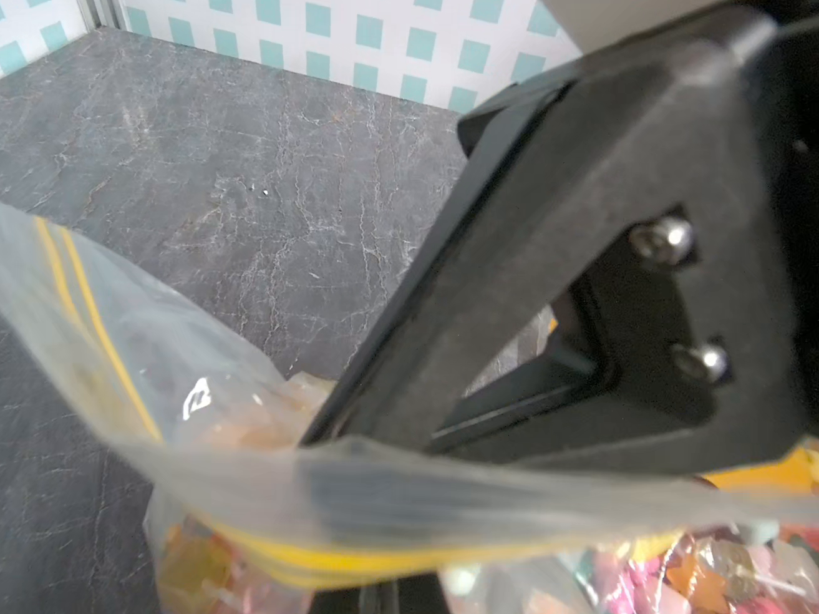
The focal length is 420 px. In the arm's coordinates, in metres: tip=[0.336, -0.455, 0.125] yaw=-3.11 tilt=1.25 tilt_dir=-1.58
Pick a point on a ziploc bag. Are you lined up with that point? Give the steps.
Ziploc bag: pixel (348, 513)
Going straight down, the gripper lands at: (348, 596)
Offset right in the image ~ -0.008 m
Offset up in the image ~ -0.009 m (measured parallel to the ground, though from here the point appears above the landing spot)
Image right, in the arm's axes = (cos(yaw), sin(yaw)) = (cos(-3.11), sin(-3.11)) = (-1.000, -0.032)
Image up, in the arm's axes = (-sin(yaw), cos(yaw)) = (0.032, -1.000)
Move = offset right * image right + offset up * image up = -0.008 * (-1.000, -0.032) + (-0.009) * (0.032, -1.000) = (0.008, 0.009) m
New position = tip + move = (0.336, -0.455) + (0.008, 0.009) = (0.344, -0.446) m
Distance to move = sqrt(0.008**2 + 0.009**2) = 0.012 m
Lined up (within 0.02 m)? 0.012 < 0.02, so yes
